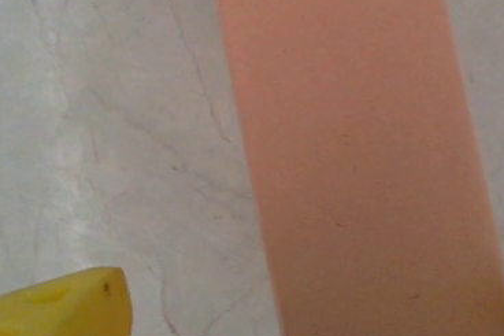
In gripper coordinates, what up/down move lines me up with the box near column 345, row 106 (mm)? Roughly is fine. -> It's 27 mm up in the gripper's frame.
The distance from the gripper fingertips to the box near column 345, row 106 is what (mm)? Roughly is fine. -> 34 mm in a straight line.
